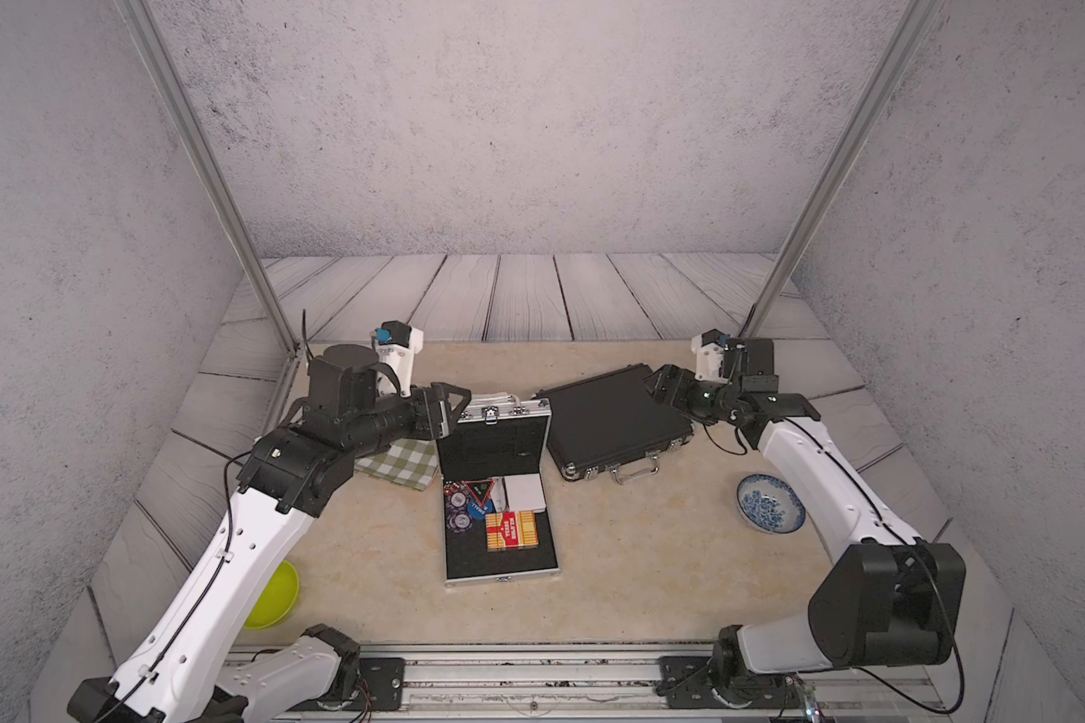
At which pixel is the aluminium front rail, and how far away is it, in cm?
(517, 686), 75.7 cm
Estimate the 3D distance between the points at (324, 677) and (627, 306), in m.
0.977
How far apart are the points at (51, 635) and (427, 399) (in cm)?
55.8
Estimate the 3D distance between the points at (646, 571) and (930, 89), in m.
0.893
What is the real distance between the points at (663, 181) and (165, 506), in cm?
108.4
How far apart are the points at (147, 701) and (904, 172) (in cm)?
117.7
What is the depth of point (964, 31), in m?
0.676
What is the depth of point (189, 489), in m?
0.853
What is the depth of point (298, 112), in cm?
84.9
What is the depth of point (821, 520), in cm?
49.6
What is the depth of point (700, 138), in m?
0.888
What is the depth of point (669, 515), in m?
0.938
